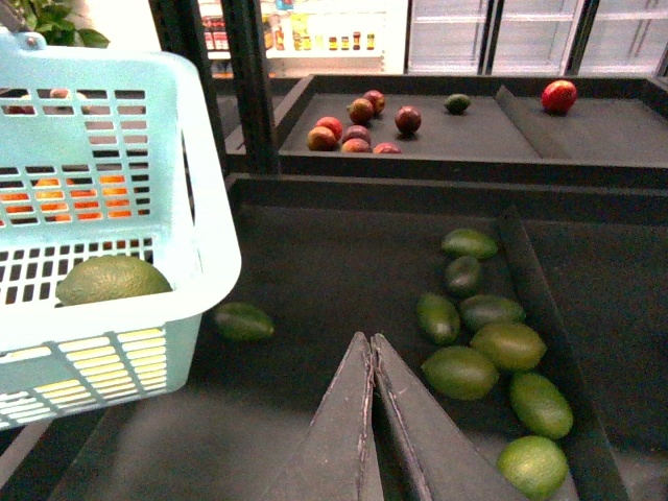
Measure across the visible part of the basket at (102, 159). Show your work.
Physical size ≈ 29.7 cm
Edges: (120, 51), (120, 402)
Size in pixels = 402 − 51 = 351 px
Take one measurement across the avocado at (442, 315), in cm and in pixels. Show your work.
Physical size ≈ 5.8 cm
Edges: (421, 326), (456, 309)
Size in pixels = √((456 − 421)² + (326 − 309)²) = 39 px
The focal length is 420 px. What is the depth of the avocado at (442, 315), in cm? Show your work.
Distance = focal length × physical size ÷ size in pixels = 420 × 5.8 ÷ 39 = 62.5 cm
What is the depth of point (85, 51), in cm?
35.2
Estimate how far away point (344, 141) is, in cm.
112.9
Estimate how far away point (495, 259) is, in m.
0.76
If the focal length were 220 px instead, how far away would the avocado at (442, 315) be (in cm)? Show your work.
Distance = focal length × physical size ÷ size in pixels = 220 × 5.8 ÷ 39 = 32.7 cm
